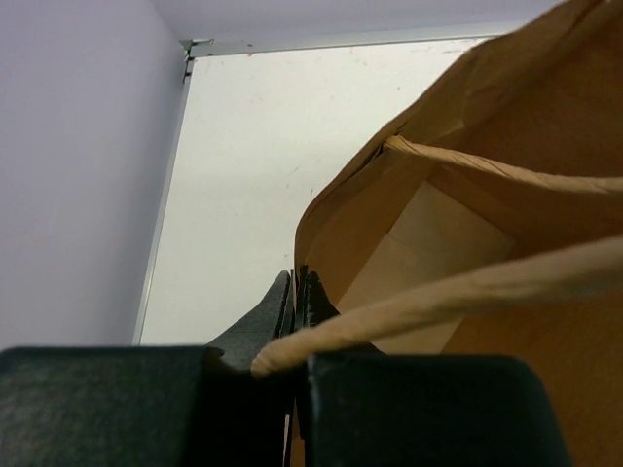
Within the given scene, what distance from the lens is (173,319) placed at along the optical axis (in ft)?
1.558

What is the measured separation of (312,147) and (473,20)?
0.926 ft

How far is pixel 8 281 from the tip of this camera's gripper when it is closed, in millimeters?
350

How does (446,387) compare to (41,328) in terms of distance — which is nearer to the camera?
(446,387)

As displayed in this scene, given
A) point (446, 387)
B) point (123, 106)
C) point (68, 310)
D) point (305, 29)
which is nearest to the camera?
point (446, 387)

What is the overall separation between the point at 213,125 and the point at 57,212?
0.235 m

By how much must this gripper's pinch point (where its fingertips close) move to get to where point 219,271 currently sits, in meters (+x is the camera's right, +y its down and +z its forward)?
(-0.116, 0.020, 0.333)

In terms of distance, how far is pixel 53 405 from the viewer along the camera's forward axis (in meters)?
0.031

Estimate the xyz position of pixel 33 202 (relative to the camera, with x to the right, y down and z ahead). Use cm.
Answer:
(-28.5, -3.4, 37.6)

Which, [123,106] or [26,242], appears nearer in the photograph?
[26,242]

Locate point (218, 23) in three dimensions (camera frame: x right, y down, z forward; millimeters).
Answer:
(-152, -325, 574)

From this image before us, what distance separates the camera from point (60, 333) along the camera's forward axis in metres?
0.412

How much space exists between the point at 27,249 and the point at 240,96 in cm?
33.2

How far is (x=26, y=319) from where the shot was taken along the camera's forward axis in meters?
0.373

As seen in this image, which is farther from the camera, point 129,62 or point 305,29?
point 305,29

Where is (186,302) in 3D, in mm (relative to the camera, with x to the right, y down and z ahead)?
(-166, 83, 478)

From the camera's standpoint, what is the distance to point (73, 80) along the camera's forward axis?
16.40 inches

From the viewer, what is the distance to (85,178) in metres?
0.436

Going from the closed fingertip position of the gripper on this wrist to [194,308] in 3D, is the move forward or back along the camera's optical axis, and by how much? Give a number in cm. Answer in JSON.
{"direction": "forward", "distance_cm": 32.5}

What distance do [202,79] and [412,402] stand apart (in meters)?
0.628

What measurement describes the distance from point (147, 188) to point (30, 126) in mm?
173

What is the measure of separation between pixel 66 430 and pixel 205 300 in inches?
18.30

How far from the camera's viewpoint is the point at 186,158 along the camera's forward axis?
0.539 m

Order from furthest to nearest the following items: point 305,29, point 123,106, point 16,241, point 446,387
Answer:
point 305,29 → point 123,106 → point 16,241 → point 446,387

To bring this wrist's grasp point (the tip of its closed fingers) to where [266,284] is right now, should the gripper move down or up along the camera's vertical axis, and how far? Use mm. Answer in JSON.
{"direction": "down", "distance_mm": 34}

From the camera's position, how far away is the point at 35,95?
374 mm

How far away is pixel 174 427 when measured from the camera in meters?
0.034
